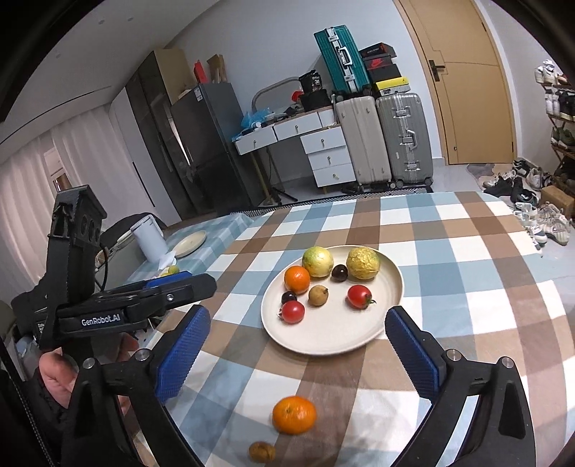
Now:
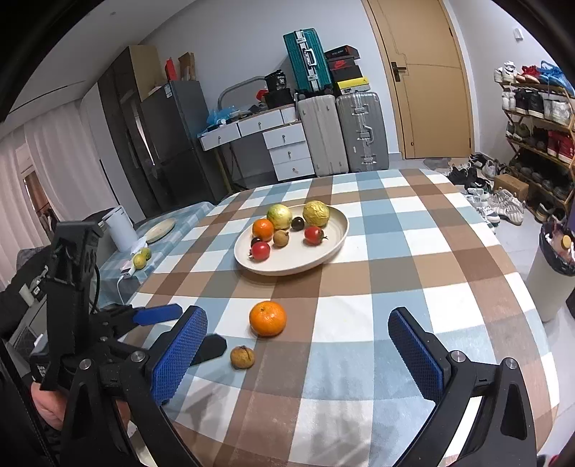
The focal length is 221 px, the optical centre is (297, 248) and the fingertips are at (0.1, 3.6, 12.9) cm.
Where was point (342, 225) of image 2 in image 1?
[395, 283]
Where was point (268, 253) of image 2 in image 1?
[302, 315]
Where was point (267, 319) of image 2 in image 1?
[293, 422]
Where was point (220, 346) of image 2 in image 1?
out of view
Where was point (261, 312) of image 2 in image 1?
[287, 414]
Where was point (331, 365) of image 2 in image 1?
out of view
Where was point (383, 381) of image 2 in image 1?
out of view
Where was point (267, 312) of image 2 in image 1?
[294, 414]
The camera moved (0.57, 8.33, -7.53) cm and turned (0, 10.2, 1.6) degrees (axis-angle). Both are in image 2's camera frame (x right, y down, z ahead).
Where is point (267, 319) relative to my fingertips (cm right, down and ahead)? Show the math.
Same point in image 1: (293, 422)
Lens distortion: too large to triangulate
Estimated depth ≈ 22.7 cm
Right of the camera ≈ -3.2 cm
Down from the camera ≈ 7.6 cm
Offset = (right, down, depth) − fingertips = (-3.2, 7.6, 22.7) − (0.1, 3.6, 12.9) = (-3.3, 4.0, 9.8) cm
Would closing now pinch that exact spot? no
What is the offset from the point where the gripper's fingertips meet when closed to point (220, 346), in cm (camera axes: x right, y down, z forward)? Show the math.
Same point in image 1: out of view, so can't triangulate
Estimated depth ≈ 14.8 cm
Right of the camera ≈ -5.9 cm
Down from the camera ≈ 7.4 cm
Offset = (right, down, depth) − fingertips = (-5.9, 7.4, 14.8) − (0.1, 3.6, 12.9) = (-6.0, 3.8, 1.9) cm
Would closing now pinch that exact spot? no
